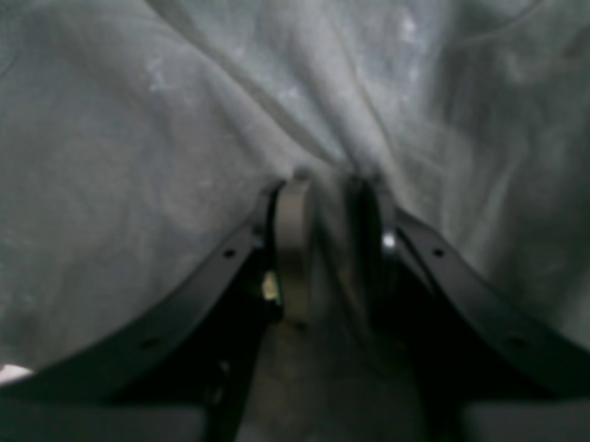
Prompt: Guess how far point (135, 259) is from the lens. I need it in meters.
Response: roughly 0.118 meters

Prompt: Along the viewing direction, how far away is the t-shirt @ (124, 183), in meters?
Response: roughly 0.120 meters

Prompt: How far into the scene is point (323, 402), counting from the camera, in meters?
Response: roughly 0.106 meters

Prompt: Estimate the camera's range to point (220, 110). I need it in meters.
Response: roughly 0.114 meters

